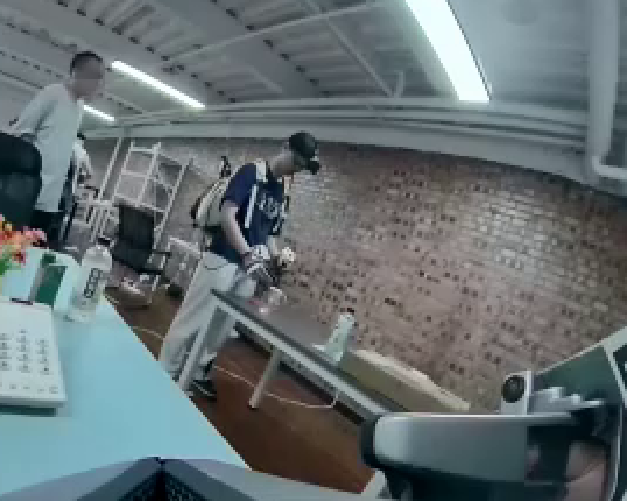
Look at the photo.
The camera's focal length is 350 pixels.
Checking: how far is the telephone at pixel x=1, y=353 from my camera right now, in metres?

0.313 metres

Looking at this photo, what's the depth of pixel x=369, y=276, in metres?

3.301 metres

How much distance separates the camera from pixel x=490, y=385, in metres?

2.619 metres

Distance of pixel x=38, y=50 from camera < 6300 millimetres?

yes

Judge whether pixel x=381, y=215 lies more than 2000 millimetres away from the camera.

yes

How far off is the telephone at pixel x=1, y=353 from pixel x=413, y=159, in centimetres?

345.8 centimetres

